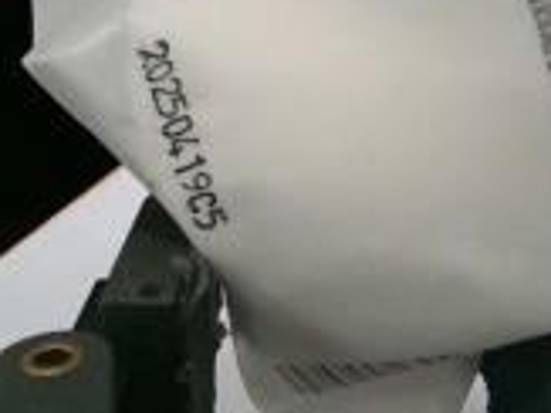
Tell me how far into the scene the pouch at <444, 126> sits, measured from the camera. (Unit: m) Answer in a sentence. The pouch at <444, 126> is at a depth of 0.082 m.
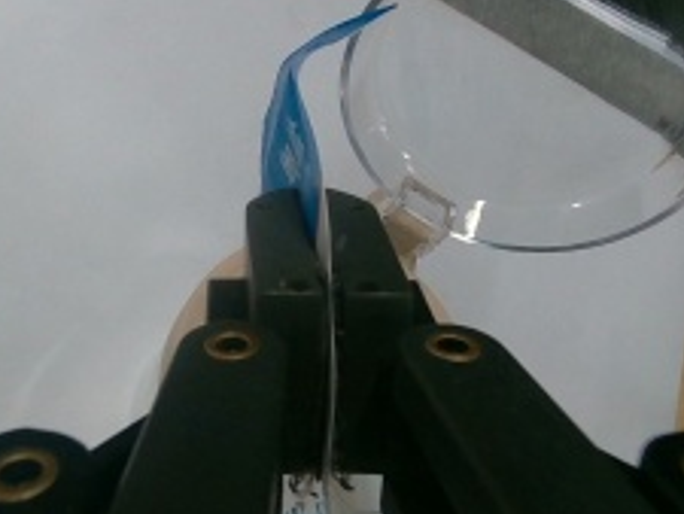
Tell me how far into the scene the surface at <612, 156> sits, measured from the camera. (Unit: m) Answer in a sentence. The surface at <612, 156> is at a depth of 0.160 m.
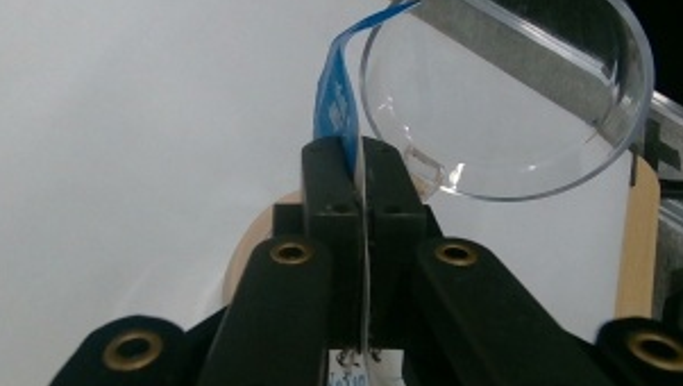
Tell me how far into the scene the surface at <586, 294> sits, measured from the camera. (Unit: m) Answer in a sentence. The surface at <586, 294> is at a depth of 0.325 m.
